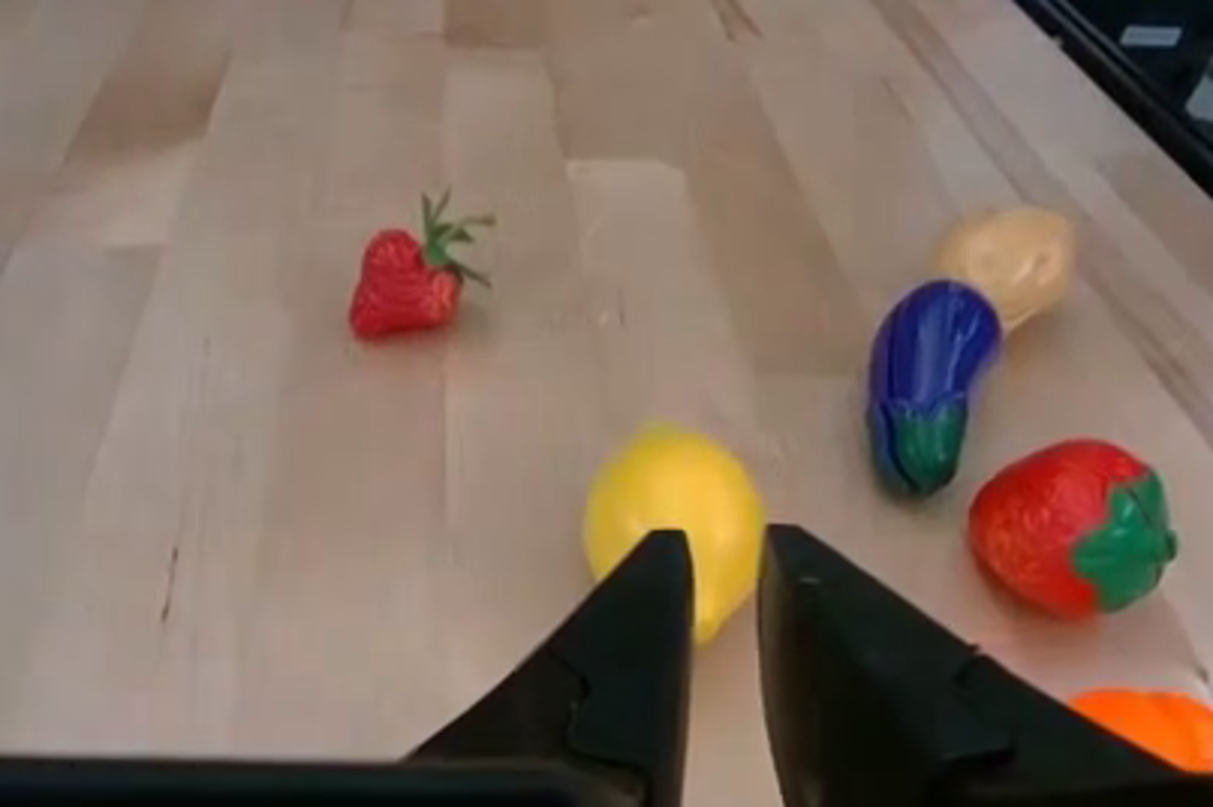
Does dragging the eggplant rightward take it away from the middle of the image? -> yes
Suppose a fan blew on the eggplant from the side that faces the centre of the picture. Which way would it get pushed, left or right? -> right
